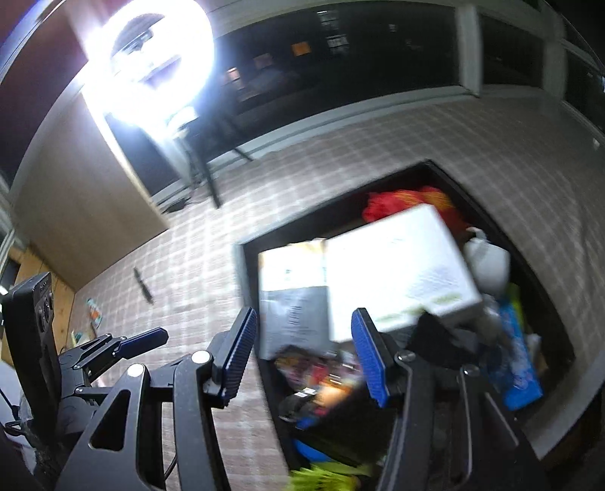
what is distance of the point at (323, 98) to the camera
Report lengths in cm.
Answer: approx. 46.8 cm
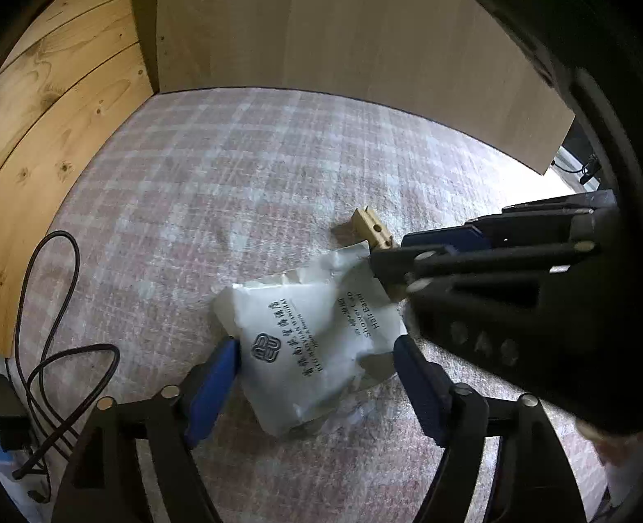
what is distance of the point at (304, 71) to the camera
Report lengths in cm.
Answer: approx. 27.2 cm
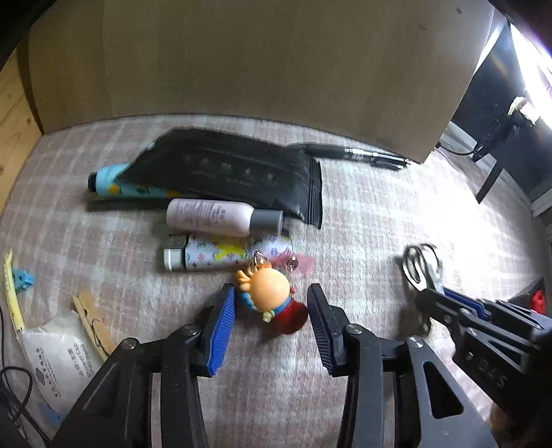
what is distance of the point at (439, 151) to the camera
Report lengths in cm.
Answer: approx. 23.1 cm
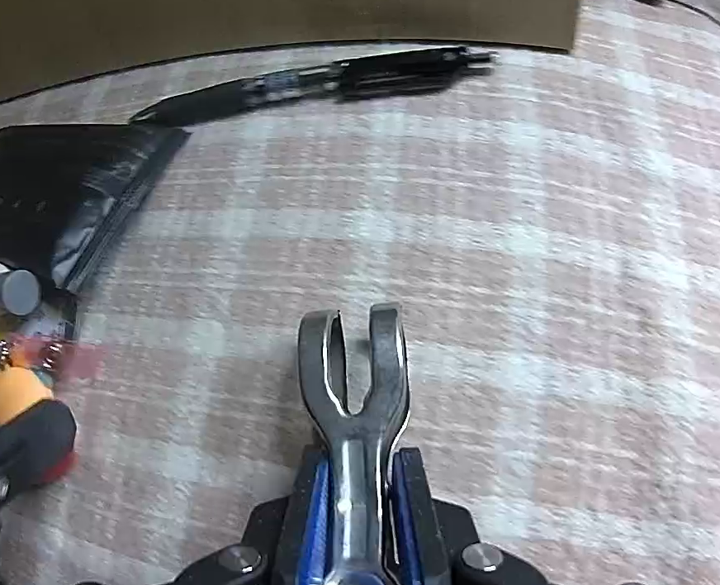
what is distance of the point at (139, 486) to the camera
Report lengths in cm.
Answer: approx. 15.8 cm
